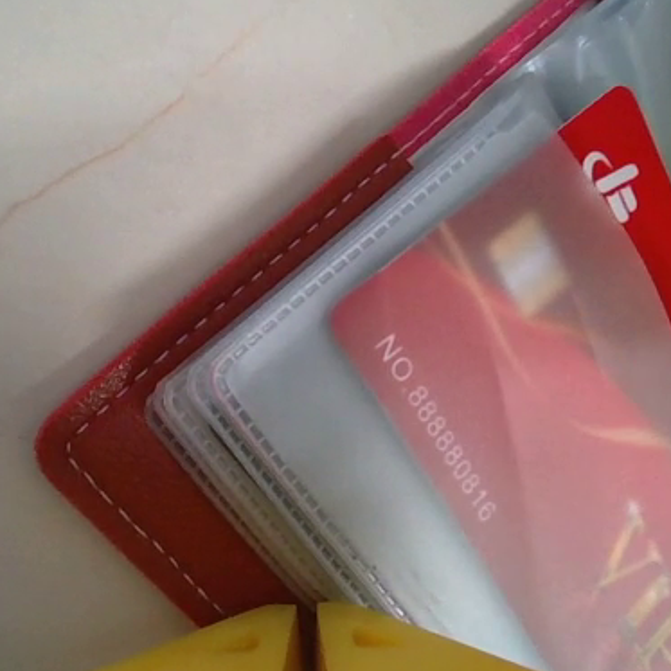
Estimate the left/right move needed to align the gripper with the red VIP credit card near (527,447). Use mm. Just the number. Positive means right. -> +28
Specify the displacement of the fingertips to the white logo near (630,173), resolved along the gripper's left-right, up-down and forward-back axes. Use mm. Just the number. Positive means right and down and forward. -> +42, -56, +25
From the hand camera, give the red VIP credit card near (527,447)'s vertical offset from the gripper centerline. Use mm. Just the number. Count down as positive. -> -25
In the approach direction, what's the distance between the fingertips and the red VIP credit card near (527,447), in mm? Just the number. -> 7
